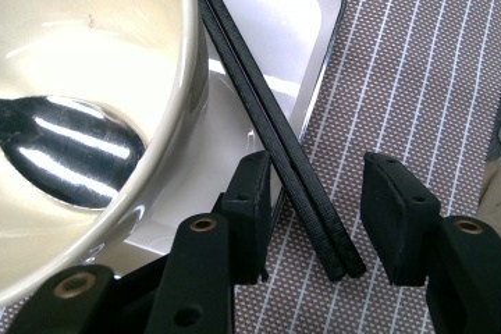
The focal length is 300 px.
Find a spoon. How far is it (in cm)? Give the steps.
Location: (74, 149)
Opposite edges: (39, 188), (83, 101)
Size in the image = sqrt((83 - 39)^2 + (188 - 101)^2) = 97 px
Physical size: about 3.3 cm
Depth = focal length * physical size / size in the image = 300 * 3.3 / 97 = 10.2 cm
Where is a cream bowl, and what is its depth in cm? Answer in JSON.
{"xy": [113, 53], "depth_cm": 12.8}
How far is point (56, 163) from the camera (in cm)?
10.0
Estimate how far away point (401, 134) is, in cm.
13.5
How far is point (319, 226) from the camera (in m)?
0.10
